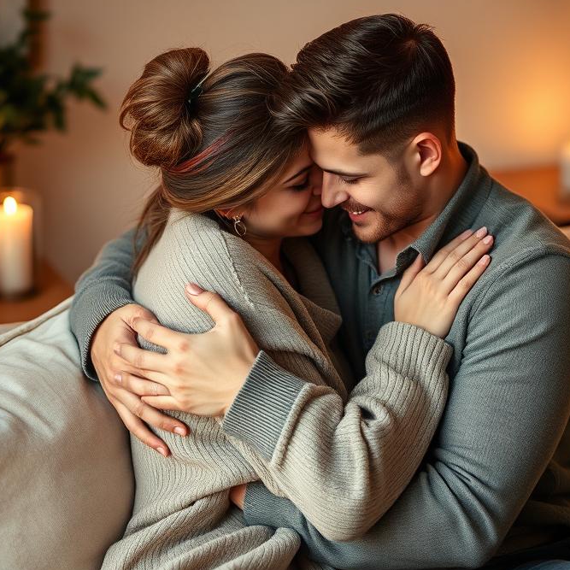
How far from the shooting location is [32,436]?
1.36 metres

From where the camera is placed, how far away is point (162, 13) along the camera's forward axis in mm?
2386

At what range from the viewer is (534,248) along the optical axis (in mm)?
1402

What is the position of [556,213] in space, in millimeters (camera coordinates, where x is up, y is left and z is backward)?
(165, -625, -2529)

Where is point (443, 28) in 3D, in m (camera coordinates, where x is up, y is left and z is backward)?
(0.62, -0.38, -2.70)

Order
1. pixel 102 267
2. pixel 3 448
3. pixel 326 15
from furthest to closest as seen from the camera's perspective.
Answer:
1. pixel 326 15
2. pixel 102 267
3. pixel 3 448

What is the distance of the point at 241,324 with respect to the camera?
1.35 metres

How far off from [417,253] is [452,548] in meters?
0.42

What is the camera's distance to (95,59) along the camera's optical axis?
7.70 ft

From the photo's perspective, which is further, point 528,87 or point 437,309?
point 528,87

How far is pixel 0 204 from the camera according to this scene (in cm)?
207

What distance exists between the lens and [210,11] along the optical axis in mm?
2432

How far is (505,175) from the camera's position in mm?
2895

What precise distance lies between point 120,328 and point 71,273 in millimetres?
1097

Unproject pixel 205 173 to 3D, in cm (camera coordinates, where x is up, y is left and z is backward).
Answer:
(15, 10, -146)

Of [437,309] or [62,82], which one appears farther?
[62,82]

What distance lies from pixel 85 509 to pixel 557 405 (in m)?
0.60

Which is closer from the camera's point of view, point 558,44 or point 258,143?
point 258,143

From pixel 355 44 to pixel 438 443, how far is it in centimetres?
52

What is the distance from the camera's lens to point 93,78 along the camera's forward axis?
223 cm

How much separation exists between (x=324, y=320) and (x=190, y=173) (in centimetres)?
27

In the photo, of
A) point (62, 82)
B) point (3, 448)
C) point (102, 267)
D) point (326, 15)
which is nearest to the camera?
point (3, 448)

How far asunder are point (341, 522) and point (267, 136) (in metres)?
0.50
